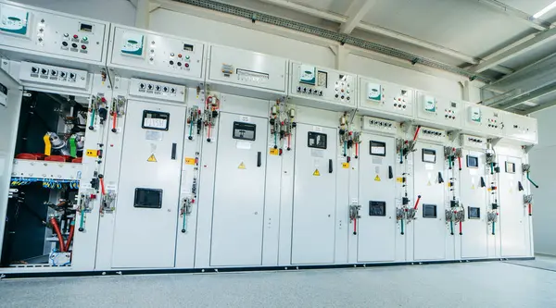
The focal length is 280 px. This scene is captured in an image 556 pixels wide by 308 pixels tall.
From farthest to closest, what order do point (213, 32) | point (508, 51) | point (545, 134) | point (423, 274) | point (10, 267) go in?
point (545, 134)
point (508, 51)
point (213, 32)
point (423, 274)
point (10, 267)

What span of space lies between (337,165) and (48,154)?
373 centimetres

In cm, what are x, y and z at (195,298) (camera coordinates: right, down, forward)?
(-77, 133, 262)

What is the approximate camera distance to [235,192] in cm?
374

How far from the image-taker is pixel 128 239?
10.8ft

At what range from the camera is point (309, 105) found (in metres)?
4.23

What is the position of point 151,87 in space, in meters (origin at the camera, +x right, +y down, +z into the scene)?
(-1.56, -0.82, 3.51)

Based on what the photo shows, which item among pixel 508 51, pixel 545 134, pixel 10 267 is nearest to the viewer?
pixel 10 267

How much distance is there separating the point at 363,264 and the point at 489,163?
11.4 ft

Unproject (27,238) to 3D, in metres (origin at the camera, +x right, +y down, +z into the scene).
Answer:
(-2.92, 0.98, 3.31)

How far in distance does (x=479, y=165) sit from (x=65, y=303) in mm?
6580

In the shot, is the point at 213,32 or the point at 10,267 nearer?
the point at 10,267

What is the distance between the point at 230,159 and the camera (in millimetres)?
3771

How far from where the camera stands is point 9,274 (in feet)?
9.56

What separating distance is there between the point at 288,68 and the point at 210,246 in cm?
256

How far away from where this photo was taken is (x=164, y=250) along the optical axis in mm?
3391

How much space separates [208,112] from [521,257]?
6598mm

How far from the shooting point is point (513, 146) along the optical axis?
5.93 meters

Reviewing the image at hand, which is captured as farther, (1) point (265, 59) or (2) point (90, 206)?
(1) point (265, 59)

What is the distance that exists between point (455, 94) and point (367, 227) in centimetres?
434

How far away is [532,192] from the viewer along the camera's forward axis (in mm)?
6973

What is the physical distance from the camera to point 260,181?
3867 millimetres

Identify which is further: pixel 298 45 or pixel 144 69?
pixel 298 45
